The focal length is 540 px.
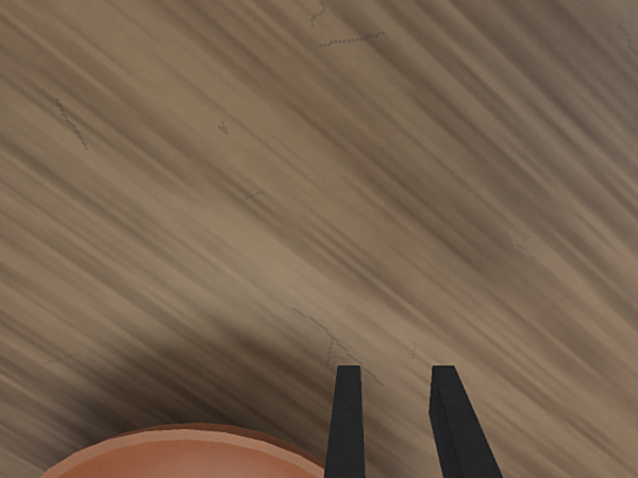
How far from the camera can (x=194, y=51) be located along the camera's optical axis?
129mm

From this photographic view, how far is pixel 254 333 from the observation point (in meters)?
0.15

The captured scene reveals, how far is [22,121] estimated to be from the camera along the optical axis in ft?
0.45

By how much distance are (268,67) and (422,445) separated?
117 millimetres

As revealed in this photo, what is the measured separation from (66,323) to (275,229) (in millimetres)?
66

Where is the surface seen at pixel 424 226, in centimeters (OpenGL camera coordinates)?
(2.8, 0.3, -13.8)

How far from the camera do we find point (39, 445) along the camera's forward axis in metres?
0.17

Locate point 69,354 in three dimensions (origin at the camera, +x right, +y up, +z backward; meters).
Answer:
(-0.070, -0.033, -0.158)

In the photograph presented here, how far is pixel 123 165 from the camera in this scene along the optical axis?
139 mm

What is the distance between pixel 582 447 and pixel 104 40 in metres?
0.17

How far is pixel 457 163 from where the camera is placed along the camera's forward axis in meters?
0.13

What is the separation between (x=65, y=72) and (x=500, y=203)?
0.11 m

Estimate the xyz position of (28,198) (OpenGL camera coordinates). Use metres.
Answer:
(-0.074, 0.010, -0.144)

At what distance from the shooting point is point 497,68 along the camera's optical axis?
124 millimetres

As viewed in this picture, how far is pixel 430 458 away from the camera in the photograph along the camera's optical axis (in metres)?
0.16

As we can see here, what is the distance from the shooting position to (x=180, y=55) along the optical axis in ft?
0.42
